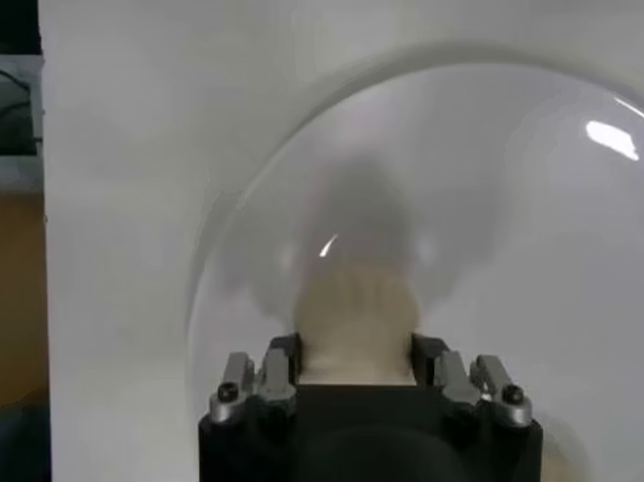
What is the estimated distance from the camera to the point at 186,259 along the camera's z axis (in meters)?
0.248

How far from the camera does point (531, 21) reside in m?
0.245

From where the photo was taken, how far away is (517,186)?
24.3cm

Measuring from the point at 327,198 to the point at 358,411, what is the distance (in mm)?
124

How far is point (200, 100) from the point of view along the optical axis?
0.246m

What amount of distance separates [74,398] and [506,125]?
29.2cm

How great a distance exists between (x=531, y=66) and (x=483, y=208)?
82 millimetres

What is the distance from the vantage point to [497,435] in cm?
13.9

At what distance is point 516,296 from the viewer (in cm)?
24.8

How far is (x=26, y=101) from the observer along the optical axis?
28.76 inches

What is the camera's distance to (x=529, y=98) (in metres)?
0.235

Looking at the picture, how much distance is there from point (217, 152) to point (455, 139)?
13.5cm

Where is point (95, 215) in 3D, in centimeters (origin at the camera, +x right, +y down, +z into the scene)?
(-12.9, -1.4, 24.7)

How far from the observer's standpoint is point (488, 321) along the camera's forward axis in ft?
0.814

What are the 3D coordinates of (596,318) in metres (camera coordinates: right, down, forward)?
(0.164, 0.047, 0.249)

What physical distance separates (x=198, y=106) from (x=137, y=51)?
0.046 m

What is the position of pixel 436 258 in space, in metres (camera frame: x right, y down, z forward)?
(0.066, 0.010, 0.246)

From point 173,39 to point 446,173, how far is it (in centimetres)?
17.2
